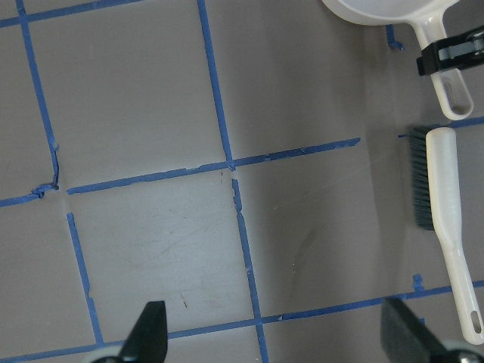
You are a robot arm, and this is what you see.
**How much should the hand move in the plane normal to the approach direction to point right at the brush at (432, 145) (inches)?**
9.0 right, 2.9 up

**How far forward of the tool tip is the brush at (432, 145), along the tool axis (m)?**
0.295

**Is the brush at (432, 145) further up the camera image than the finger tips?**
yes

